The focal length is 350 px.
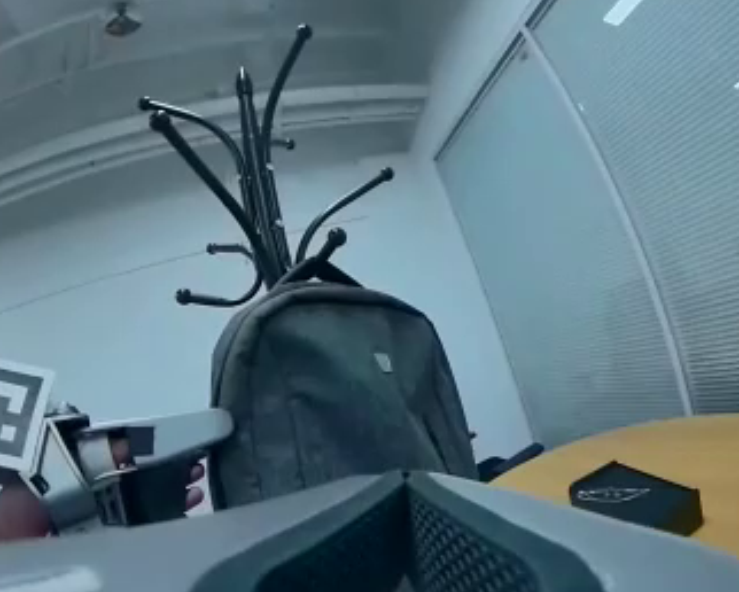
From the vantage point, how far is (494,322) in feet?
6.593

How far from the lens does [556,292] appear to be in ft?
4.836

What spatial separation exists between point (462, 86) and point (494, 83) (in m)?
0.268

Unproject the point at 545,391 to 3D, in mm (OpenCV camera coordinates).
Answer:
(933, 511, 1674)

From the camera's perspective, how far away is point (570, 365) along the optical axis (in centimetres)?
146.8

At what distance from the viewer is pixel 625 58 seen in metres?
0.855

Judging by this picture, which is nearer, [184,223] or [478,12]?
[478,12]

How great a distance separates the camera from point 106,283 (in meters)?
1.968

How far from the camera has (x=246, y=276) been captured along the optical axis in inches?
80.24

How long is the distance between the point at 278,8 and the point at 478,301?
2283 mm

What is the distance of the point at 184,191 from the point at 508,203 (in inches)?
78.62

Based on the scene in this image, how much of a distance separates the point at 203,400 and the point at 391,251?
1.417 m

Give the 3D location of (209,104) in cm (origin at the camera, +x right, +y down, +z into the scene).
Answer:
(-91.3, -107.5, 177.0)

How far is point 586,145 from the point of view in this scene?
1.127 meters

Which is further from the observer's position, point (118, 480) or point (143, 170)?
point (143, 170)

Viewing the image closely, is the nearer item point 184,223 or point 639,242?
point 639,242

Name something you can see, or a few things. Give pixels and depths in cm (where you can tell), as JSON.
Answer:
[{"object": "rack", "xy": [258, 168], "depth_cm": 48.5}, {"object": "pack", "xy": [327, 384]}]

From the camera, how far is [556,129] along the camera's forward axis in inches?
48.77
